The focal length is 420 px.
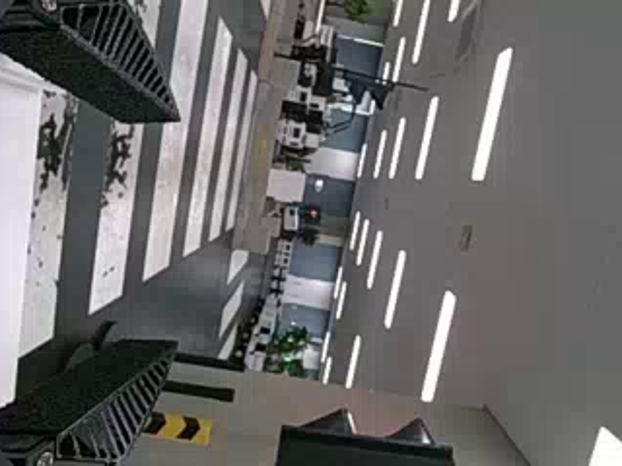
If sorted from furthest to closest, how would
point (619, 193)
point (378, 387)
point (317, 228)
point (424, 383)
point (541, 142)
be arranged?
1. point (317, 228)
2. point (378, 387)
3. point (424, 383)
4. point (541, 142)
5. point (619, 193)

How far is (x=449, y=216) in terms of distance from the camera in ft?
15.626

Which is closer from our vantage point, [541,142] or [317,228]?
[541,142]

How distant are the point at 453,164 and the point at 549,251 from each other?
8.108 ft

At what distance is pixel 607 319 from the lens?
2.057m

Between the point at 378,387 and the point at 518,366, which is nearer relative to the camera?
the point at 518,366

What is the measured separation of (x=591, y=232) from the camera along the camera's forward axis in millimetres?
2286

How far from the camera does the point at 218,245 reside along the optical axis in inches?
220.49

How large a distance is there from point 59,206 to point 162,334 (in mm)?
2225

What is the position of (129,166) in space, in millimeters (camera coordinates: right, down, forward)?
(-1091, -405, 2579)

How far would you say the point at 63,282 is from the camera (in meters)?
2.113

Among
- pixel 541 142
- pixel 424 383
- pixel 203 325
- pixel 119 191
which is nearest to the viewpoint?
pixel 119 191

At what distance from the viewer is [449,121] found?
5384 millimetres

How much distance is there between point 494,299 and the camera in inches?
130.04

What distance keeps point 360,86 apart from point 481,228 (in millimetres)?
3391

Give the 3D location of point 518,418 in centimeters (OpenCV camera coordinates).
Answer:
(135.5, 121.6, 268.4)

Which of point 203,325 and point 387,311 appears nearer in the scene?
point 203,325

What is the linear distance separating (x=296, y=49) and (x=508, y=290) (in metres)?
5.328

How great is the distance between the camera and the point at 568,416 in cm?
221.0

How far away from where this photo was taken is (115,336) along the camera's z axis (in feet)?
9.304

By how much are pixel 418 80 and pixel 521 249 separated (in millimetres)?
5508

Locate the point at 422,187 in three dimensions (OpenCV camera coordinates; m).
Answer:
(1.658, -0.676, 6.161)

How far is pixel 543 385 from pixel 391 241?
5205 millimetres
